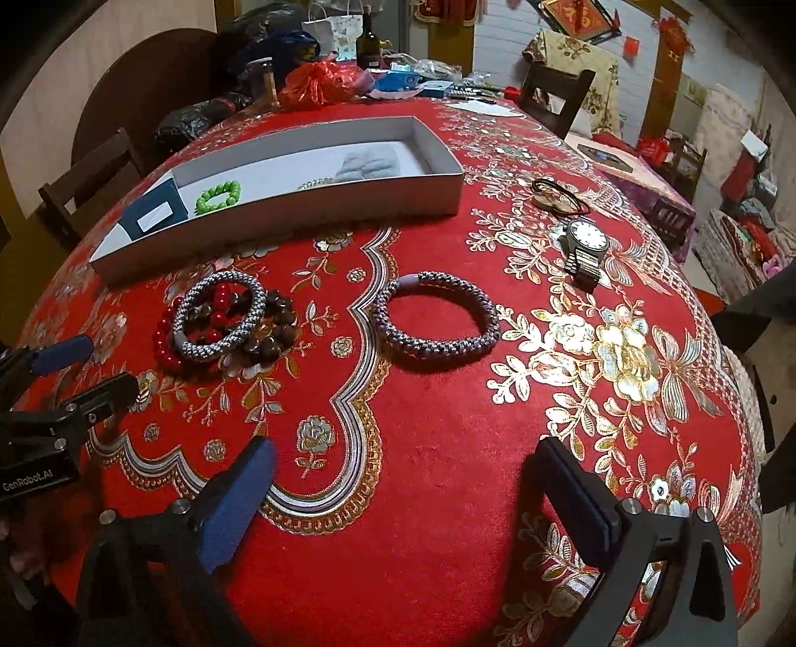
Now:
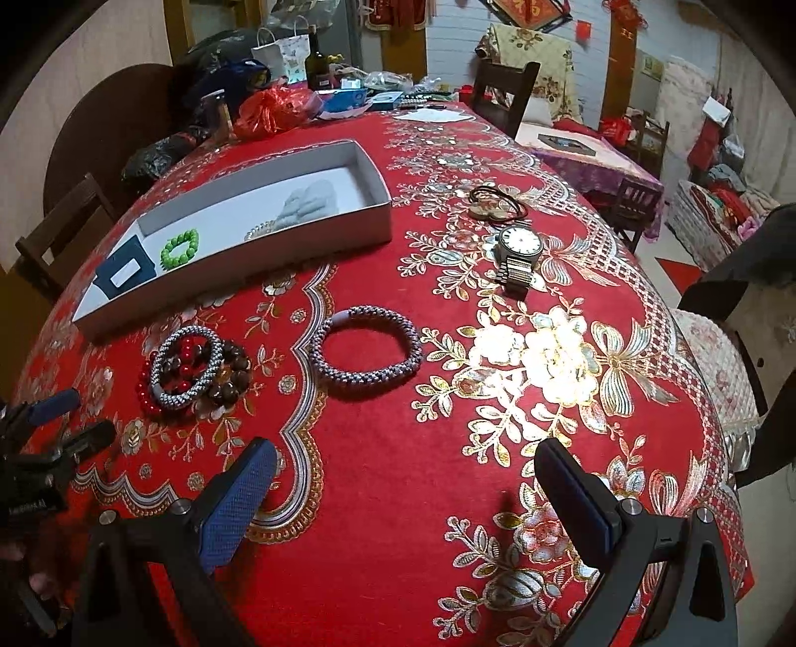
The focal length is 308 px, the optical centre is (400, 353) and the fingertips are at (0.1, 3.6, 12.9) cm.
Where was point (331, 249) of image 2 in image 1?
[393, 213]
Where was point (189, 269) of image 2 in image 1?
[230, 212]
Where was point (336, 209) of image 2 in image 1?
[401, 173]
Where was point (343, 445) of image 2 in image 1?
[407, 422]
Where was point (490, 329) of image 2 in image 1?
[563, 316]
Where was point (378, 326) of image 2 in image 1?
[449, 296]
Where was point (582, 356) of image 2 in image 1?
[646, 357]
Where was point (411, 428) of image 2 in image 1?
[486, 409]
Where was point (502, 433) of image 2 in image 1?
[577, 424]
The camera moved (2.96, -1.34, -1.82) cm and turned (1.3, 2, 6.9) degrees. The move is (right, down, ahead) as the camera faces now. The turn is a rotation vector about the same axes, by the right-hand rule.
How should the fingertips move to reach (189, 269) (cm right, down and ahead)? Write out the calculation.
Same point in image 1: (230, 212)
Lens distortion: too large to triangulate
Estimated depth: about 18.9 cm
Right of the camera: about -16.2 cm
Down from the camera: about -6.5 cm
Offset = (right, down, depth) - fingertips = (-16.2, -6.5, 18.9) - (0.1, 3.6, 12.9) = (-16.3, -10.1, 6.0) cm
If I closed now, would that point be between the fingertips? no
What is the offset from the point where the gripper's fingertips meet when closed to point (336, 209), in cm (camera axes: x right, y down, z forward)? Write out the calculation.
Same point in image 1: (401, 173)
Lens distortion: too large to triangulate
Estimated depth: about 22.1 cm
Right of the camera: about -5.1 cm
Down from the camera: about -11.5 cm
Offset = (right, down, depth) - fingertips = (-5.1, -11.5, 22.1) - (0.1, 3.6, 12.9) = (-5.2, -15.1, 9.2) cm
If I closed now, would that point be between the fingertips? no
